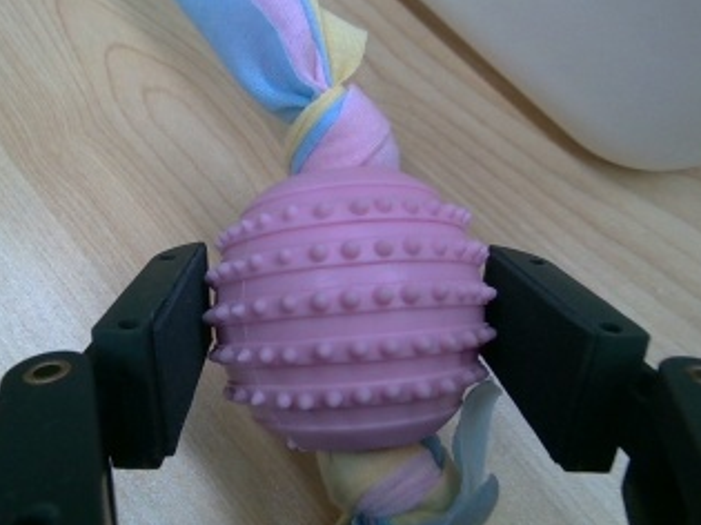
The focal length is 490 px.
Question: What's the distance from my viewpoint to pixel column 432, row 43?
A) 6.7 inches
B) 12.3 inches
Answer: A

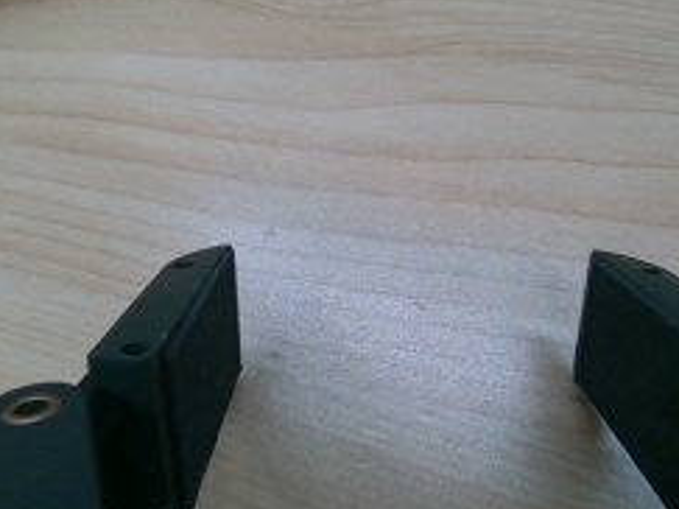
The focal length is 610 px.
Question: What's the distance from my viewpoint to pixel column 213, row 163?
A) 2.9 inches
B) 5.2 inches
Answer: B

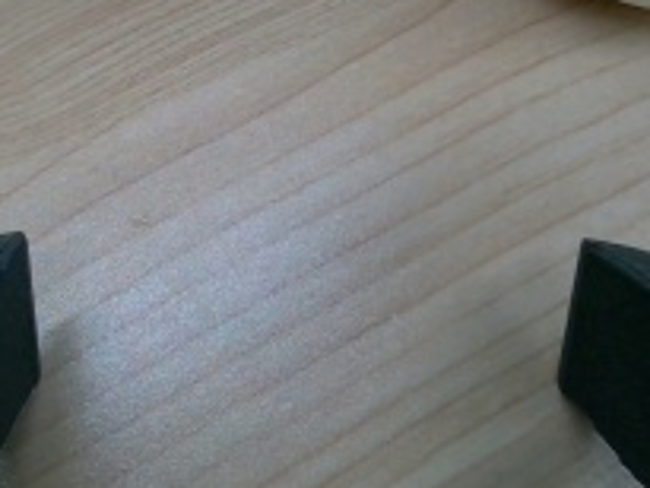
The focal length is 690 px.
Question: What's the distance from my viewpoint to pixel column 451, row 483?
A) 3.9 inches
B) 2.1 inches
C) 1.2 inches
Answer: A

